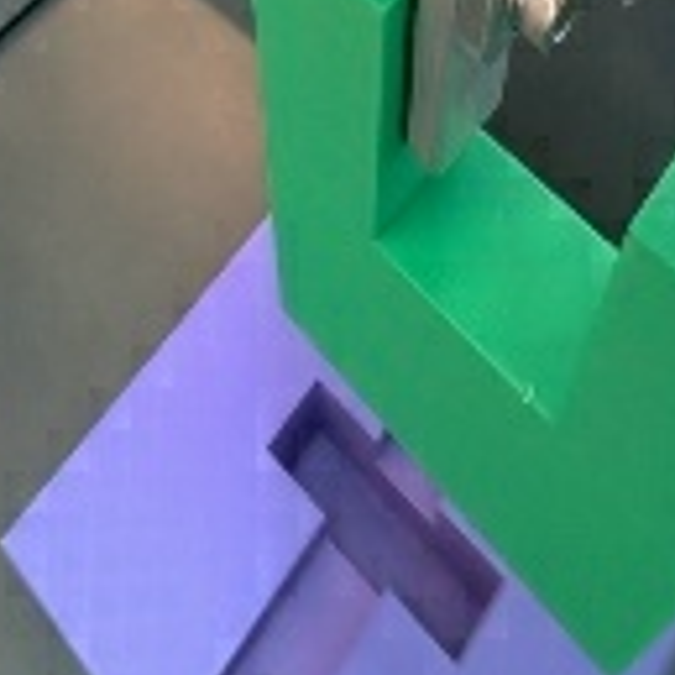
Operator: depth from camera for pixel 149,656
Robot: 33.4 centimeters
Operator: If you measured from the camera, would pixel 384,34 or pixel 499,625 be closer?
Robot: Pixel 384,34
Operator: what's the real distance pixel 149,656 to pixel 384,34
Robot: 26.1 centimeters
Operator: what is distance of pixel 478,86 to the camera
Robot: 13.5 centimeters
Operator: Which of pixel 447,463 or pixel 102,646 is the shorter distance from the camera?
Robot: Pixel 447,463
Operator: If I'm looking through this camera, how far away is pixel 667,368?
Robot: 11.5 centimeters
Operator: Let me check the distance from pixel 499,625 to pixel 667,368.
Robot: 24.0 centimeters
